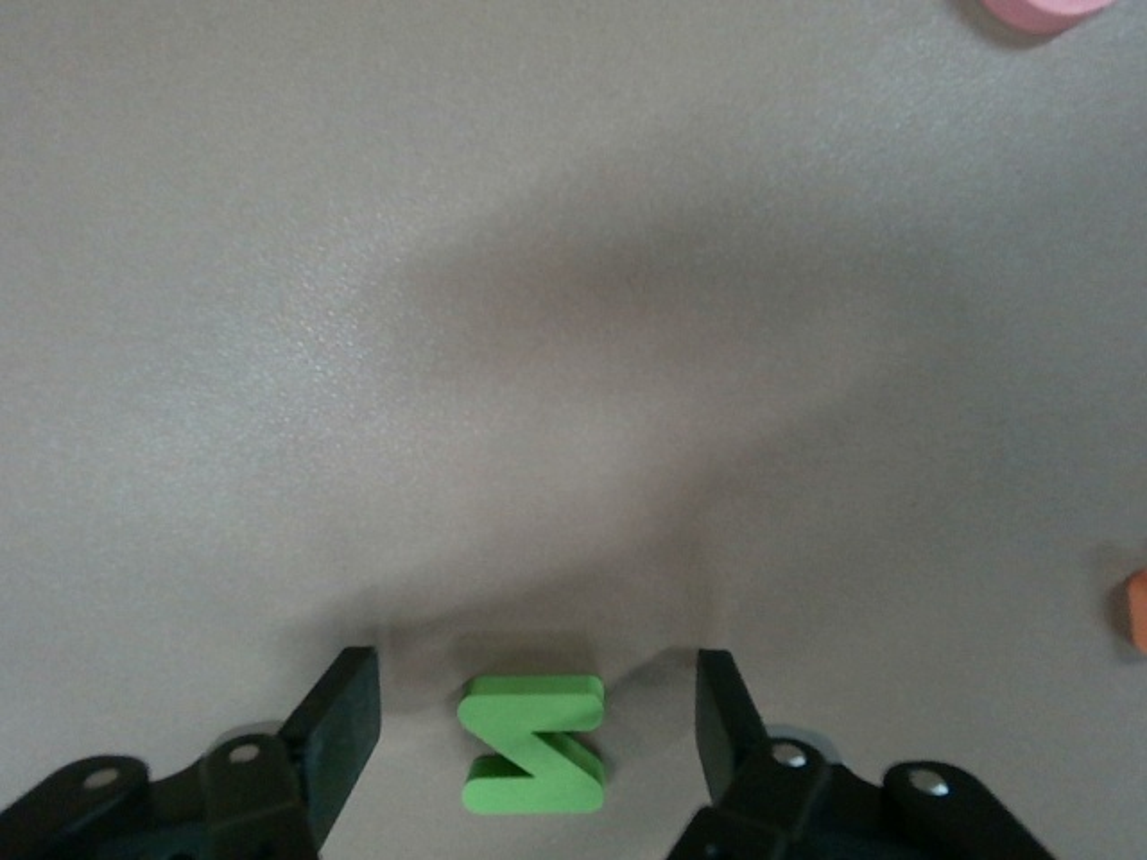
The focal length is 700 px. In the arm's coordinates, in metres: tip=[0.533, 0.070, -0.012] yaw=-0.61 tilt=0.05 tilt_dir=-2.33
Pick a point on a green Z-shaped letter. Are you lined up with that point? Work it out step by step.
Green Z-shaped letter: at (533, 742)
Going straight down, the gripper lands at: (535, 700)
Error right in the image ≈ 0.000 m
Error up in the image ≈ -0.005 m
Image right, in the arm's axes = (cos(yaw), sin(yaw)) = (cos(-0.61), sin(-0.61)) = (0.820, -0.573)
Image up, in the arm's axes = (-sin(yaw), cos(yaw)) = (0.573, 0.820)
Move = error right × image right + error up × image up = 0.000 × (0.820, -0.573) + (-0.005) × (0.573, 0.820) = (-0.003, -0.004) m
Target = tip + move = (0.533, 0.070) + (-0.003, -0.004) = (0.530, 0.066) m
Distance to move = √((-0.003)² + (-0.004)²) = 0.005 m
Lined up (within 0.02 m)? 0.005 < 0.02, so yes
